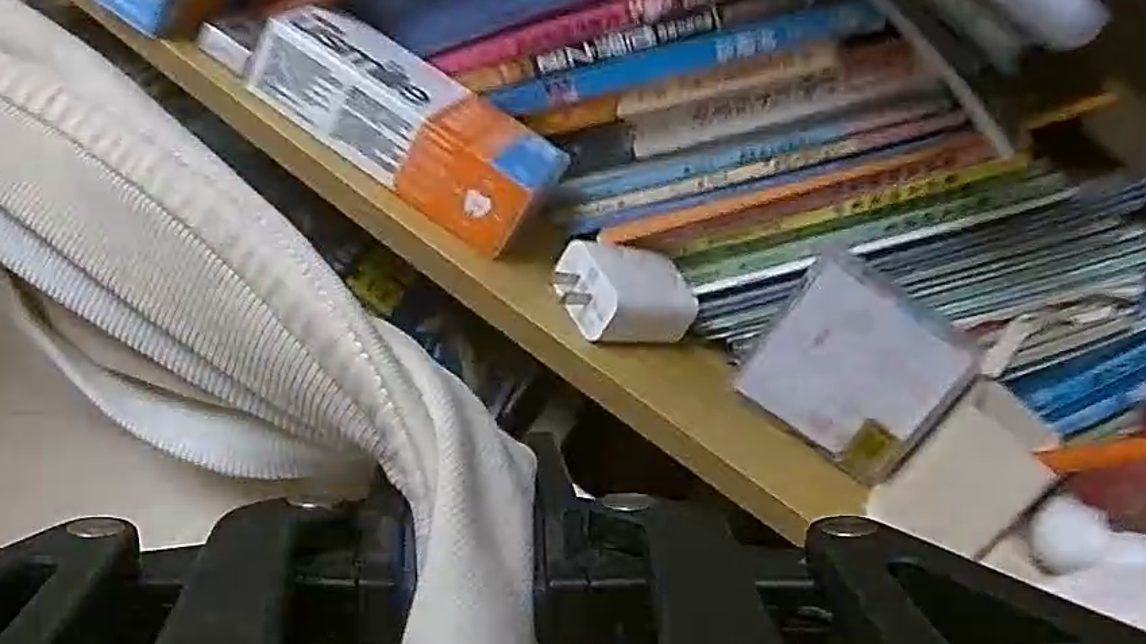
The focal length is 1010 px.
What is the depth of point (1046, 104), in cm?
38.7
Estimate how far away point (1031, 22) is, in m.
0.289
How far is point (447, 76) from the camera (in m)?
0.482
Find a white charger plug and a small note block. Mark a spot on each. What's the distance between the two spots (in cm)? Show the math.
White charger plug: at (624, 290), depth ≈ 42.1 cm
Small note block: at (869, 371), depth ≈ 41.4 cm
Difference across the image ≈ 11.7 cm
Depth difference = 42.1 - 41.4 = 0.7 cm
Straight-line distance = sqrt(difference across the image^2 + depth difference^2) = sqrt(11.7^2 + 0.7^2) = 11.7 cm
